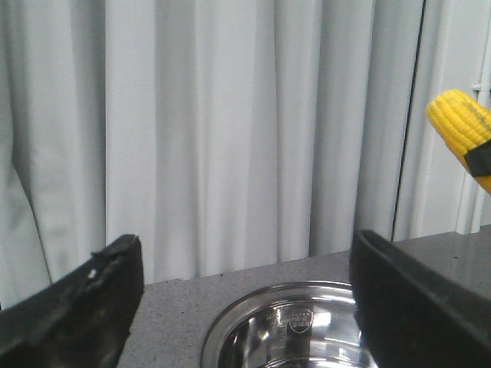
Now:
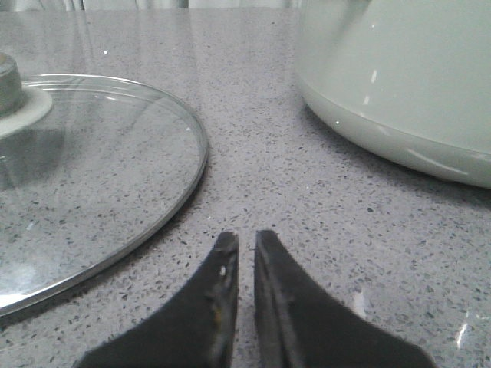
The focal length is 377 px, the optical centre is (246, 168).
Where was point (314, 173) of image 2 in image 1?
out of view
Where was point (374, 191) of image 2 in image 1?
out of view
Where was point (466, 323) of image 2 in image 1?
out of view
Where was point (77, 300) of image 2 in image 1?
out of view
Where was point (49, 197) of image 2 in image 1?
out of view
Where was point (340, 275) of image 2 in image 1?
out of view
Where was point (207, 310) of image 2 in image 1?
on the gripper
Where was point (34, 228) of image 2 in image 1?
out of view
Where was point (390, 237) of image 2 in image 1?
out of view
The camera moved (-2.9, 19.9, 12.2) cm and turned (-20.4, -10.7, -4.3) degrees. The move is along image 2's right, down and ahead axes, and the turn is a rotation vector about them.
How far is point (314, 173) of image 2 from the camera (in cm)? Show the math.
In image 1: out of view, so can't triangulate
Depth ≈ 23.1 cm
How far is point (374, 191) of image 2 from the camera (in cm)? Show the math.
In image 1: out of view, so can't triangulate
Depth ≈ 21.8 cm
